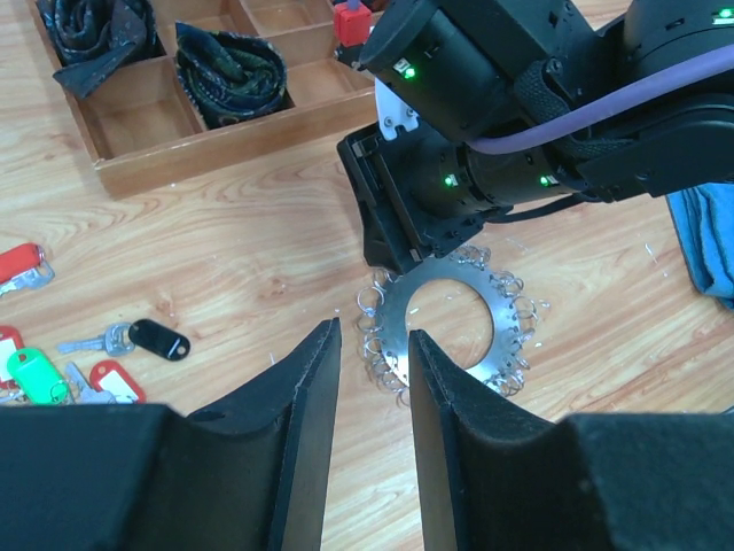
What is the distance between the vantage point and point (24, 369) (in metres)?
0.319

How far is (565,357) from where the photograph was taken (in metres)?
0.428

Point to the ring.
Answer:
(373,333)

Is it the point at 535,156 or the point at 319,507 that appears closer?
the point at 319,507

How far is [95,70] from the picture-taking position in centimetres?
32.7

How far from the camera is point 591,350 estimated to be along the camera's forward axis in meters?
0.436

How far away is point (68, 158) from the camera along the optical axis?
38.5cm

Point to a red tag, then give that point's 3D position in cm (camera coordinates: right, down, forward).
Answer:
(115, 379), at (-19.5, 7.5, 33.4)

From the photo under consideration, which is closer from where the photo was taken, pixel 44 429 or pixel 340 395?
pixel 44 429

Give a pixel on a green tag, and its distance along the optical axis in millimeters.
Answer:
[34,373], 320 millimeters

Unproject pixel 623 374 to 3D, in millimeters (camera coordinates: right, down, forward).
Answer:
(244, 93, 435)

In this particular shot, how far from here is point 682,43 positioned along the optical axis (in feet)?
0.495

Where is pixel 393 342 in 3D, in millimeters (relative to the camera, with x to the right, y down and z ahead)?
(17, 55, 392)

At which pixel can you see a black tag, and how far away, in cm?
[161,339], 34.8 cm

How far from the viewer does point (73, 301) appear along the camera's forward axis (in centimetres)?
34.8

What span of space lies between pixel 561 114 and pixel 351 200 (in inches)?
10.67

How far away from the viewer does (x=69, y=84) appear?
33.0 cm

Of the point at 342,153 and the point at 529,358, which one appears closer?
the point at 342,153

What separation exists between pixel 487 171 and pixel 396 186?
0.069m

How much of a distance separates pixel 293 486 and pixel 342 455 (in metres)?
0.303

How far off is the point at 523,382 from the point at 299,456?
1.215ft
